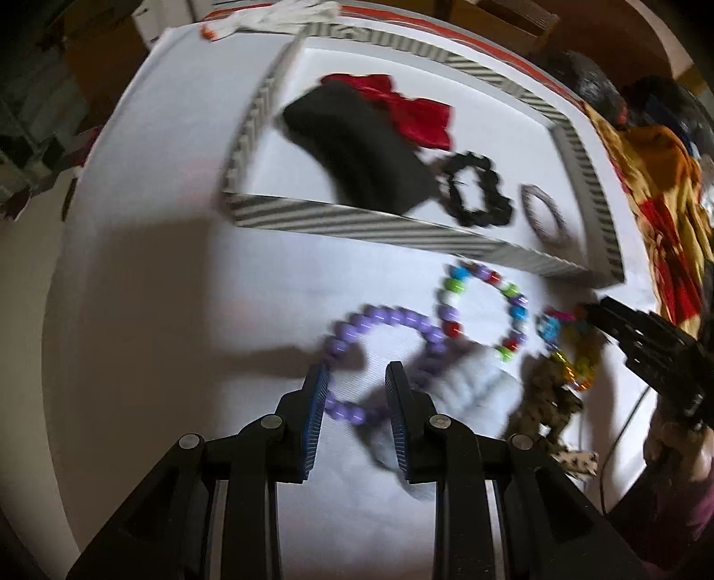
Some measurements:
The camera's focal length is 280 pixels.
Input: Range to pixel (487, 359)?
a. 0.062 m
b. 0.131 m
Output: b. 0.131 m
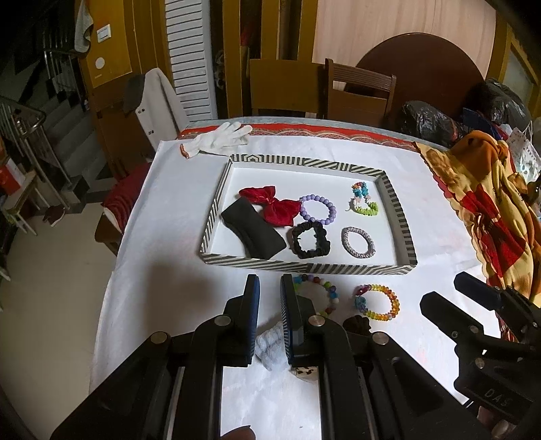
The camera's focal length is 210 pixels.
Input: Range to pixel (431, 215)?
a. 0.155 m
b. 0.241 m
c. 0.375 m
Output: c. 0.375 m
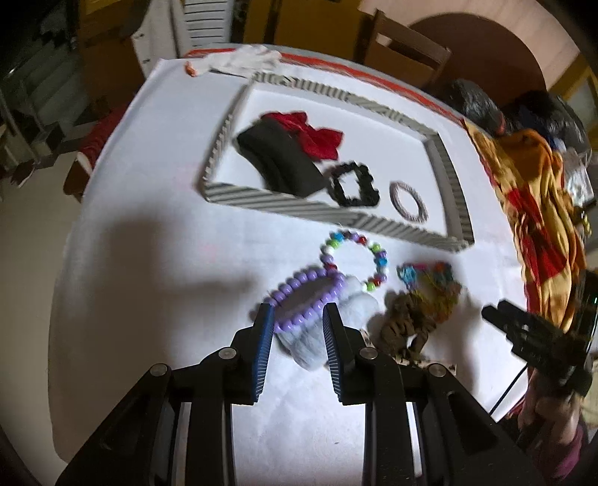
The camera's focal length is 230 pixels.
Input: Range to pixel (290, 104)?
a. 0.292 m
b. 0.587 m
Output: a. 0.292 m
